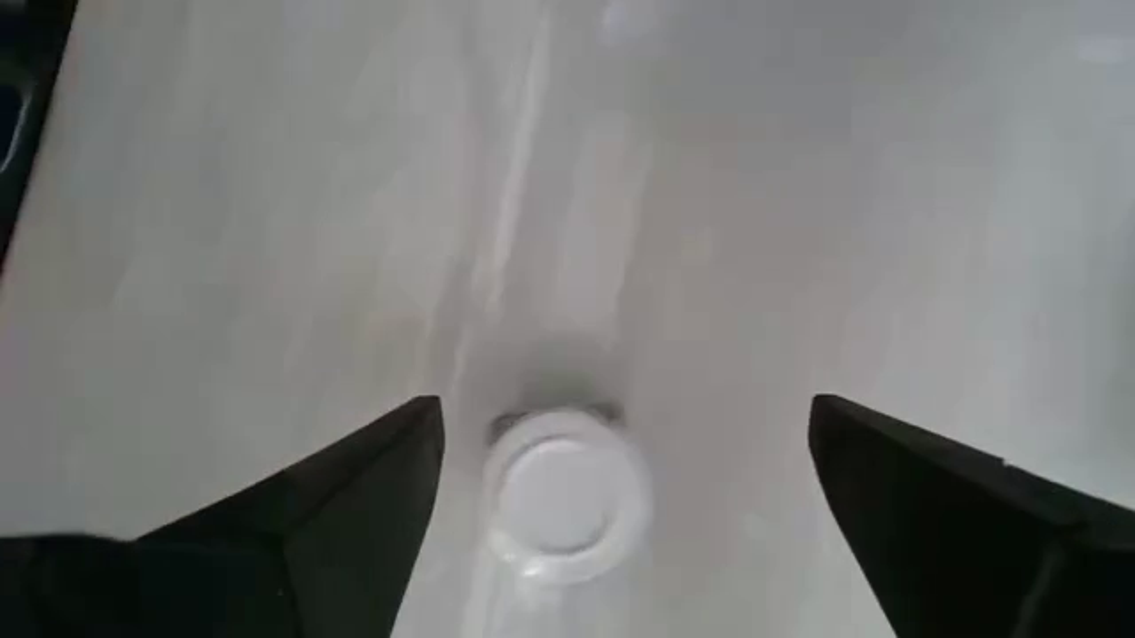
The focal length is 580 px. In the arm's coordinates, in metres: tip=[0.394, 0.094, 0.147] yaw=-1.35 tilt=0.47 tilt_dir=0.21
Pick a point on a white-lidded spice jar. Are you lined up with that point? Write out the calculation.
White-lidded spice jar: pixel (566, 493)
Spot straight below the gripper: (597, 398)
Gap right in the picture ≈ -0.012 m
Gap up in the picture ≈ -0.023 m
Picture right, in the arm's axes = (cos(yaw), sin(yaw)) = (cos(-1.35), sin(-1.35)) = (0.219, -0.976)
Picture up, in the arm's axes = (-sin(yaw), cos(yaw)) = (0.976, 0.219)
Move = gap right * picture right + gap up * picture up = -0.012 * (0.219, -0.976) + (-0.023) * (0.976, 0.219) = (-0.025, 0.007) m
Target = tip + move = (0.394, 0.094) + (-0.025, 0.007) = (0.369, 0.101) m
Distance to move = sqrt((-0.025)^2 + 0.007^2) = 0.026 m
Lined up (within 0.02 m)? 0.026 >= 0.02, so no
